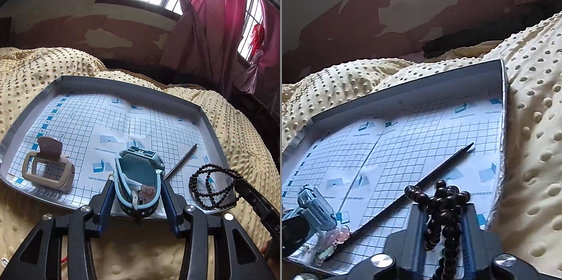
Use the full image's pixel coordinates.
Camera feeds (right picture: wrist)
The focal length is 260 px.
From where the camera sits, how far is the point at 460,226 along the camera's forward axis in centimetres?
10.8

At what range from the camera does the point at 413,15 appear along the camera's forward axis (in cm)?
104.6

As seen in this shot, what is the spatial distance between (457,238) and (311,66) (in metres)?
1.521

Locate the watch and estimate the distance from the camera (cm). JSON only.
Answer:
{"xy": [315, 206], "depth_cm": 20.1}

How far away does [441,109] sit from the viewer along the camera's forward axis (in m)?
0.310

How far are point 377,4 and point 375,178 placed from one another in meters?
1.056

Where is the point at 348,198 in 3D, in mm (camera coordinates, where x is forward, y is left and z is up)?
(257, 79, -61)

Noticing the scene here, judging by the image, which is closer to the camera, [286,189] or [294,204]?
[294,204]

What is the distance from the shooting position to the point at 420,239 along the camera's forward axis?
0.092 meters

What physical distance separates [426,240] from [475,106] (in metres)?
0.196

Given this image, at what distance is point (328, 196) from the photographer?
10.83 inches

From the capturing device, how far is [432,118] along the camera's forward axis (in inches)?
11.87

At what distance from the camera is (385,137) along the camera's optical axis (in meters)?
0.317

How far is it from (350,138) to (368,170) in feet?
0.288

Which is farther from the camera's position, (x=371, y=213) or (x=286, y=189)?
(x=286, y=189)

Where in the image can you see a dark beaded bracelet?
(447, 224)

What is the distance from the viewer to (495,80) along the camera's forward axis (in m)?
0.278

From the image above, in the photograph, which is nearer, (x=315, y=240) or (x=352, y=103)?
(x=315, y=240)

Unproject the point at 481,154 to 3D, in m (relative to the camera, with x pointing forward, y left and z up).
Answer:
(0.220, -0.052, -0.012)
